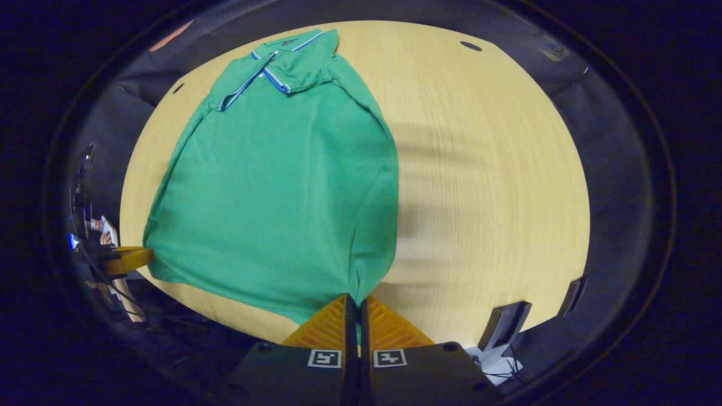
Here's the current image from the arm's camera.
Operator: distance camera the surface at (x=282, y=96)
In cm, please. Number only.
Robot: 21.3
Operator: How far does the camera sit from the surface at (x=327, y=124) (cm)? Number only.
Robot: 19.9
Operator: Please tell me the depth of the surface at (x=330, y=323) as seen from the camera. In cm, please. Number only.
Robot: 9.5
